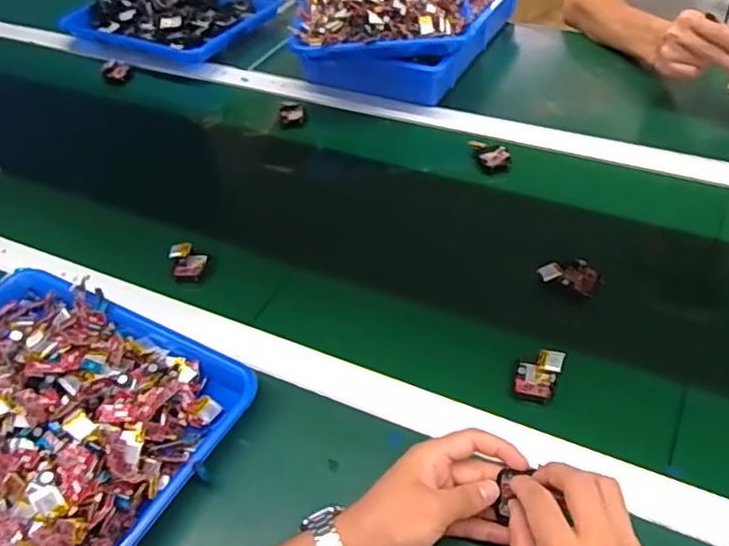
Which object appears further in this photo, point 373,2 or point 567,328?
point 567,328

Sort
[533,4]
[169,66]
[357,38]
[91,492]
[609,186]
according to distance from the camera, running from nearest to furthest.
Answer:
[91,492] → [609,186] → [357,38] → [169,66] → [533,4]

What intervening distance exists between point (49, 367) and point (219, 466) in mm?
167

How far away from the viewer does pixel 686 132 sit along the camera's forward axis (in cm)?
81.1

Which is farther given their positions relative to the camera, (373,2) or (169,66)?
(169,66)

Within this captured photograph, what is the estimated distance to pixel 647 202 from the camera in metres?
0.70

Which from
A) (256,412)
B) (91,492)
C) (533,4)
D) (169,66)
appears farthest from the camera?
(533,4)

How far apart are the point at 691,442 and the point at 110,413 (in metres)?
0.48

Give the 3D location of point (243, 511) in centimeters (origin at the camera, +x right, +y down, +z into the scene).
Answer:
(-9.8, 19.6, 47.8)

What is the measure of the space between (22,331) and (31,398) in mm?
119

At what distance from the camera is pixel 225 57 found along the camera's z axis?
977 mm

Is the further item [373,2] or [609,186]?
[373,2]

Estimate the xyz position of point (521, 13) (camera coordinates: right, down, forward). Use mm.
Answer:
(589, -951, 2279)

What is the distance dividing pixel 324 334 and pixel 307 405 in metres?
0.10

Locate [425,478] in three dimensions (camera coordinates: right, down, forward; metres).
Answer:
(0.043, 0.146, 0.407)

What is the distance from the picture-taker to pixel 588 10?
3.021 feet

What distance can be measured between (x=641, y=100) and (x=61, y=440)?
805mm

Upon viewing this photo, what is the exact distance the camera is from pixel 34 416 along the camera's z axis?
486 mm

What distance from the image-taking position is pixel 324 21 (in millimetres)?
825

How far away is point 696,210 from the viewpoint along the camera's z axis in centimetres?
67.5

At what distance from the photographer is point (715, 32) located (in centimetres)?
70.5

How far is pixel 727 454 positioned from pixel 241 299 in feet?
1.57

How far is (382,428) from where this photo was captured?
1.657 feet
